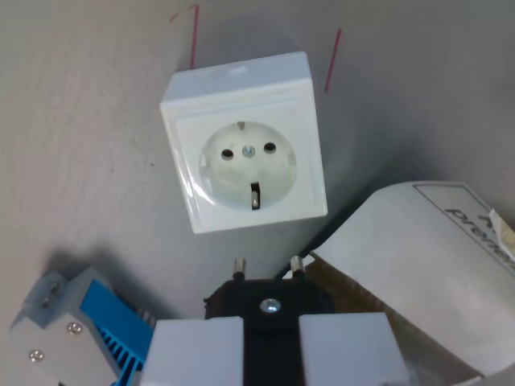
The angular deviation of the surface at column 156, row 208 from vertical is 90 deg.
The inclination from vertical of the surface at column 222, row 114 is 78 deg.
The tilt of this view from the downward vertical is 26 deg.
